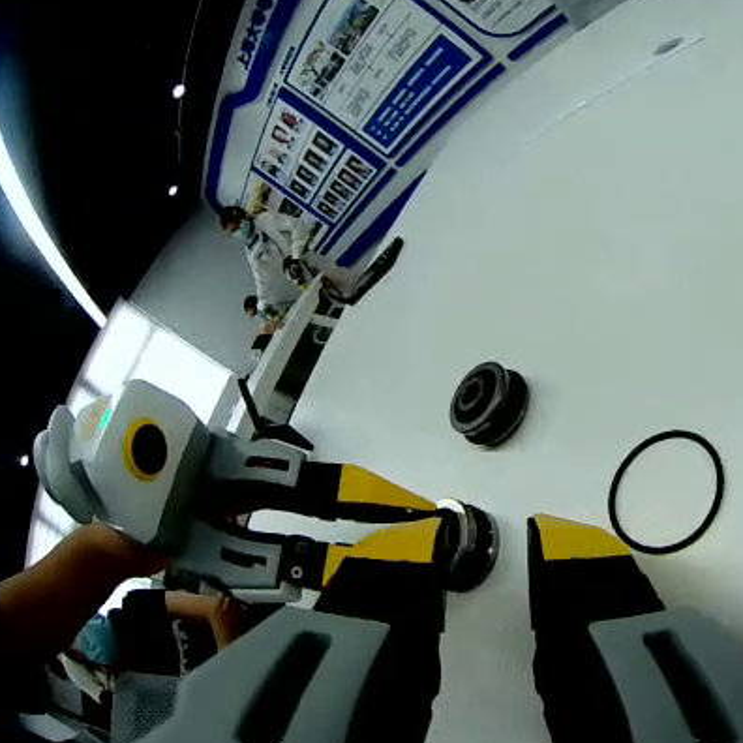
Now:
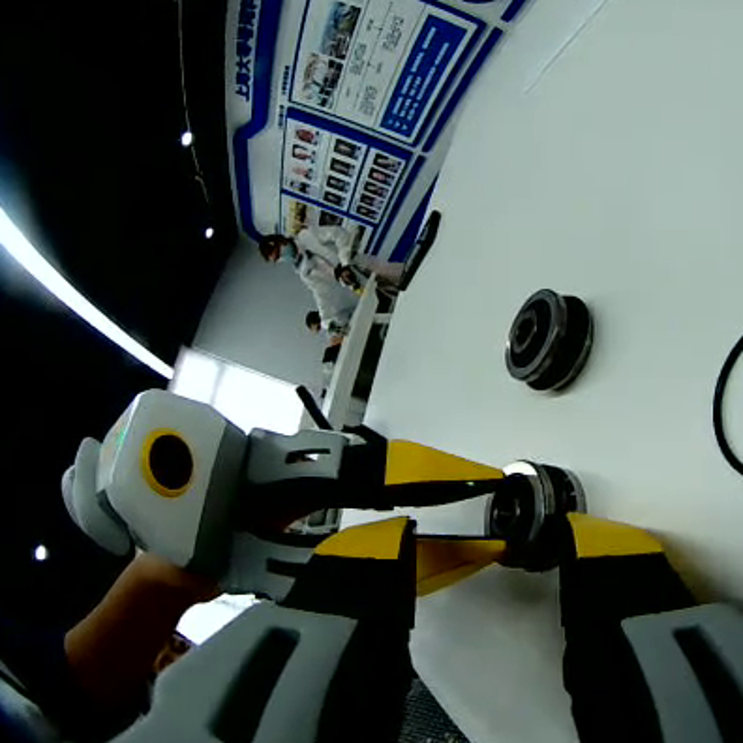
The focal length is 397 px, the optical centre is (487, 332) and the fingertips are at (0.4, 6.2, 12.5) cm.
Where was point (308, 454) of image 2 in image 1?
[267, 462]
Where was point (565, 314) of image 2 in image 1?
[507, 387]
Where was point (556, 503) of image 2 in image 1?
[476, 538]
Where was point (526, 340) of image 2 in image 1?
[471, 402]
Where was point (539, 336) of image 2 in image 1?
[483, 401]
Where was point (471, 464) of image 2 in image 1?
[411, 494]
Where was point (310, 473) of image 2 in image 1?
[268, 479]
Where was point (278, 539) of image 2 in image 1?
[230, 531]
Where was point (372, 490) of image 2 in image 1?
[323, 502]
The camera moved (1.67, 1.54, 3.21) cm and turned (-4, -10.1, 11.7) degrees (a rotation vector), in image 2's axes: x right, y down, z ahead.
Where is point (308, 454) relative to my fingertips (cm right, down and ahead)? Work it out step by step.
Match in image 1: (267, 462)
Lens distortion: too large to triangulate
Estimated depth ≈ 16.0 cm
Right of the camera ≈ -8.1 cm
Down from the camera ≈ 5.5 cm
From the fingertips = (right, down, depth) - fingertips = (-8.1, 5.5, 16.0) - (0.4, 6.2, 12.5) = (-8.5, -0.7, 3.5) cm
Between the fingers? no
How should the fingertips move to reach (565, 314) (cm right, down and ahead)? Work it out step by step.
Match in image 1: (507, 387)
Lens distortion: small
With the camera's turn undone = (507, 387) rotated by (4, 10.1, -11.7) degrees = (586, 348)
Shift in y = 348 - 314 = 34 px
Pixels from centre = 348 - 332 = 16 px
Depth = (focal length · move down - pixels from centre · move ahead) / shift = (397 · 1.54 - 16 · 3.21) / 34 = (611.38 - 51.36) / 34 = 560.02 / 34 = 16.5 cm
Right of the camera = (x - centre x) · depth / focal length = (565 - 487) · 16.5 / 397 = 3.2 cm
Down from the camera = (y - centre y) · depth / focal length = (314 - 332) · 16.5 / 397 = -0.7 cm
From the fingertips = (right, down, depth) - fingertips = (3.2, -0.7, 16.5) - (0.4, 6.2, 12.5) = (2.8, -6.9, 4.0) cm
Between the fingers? no
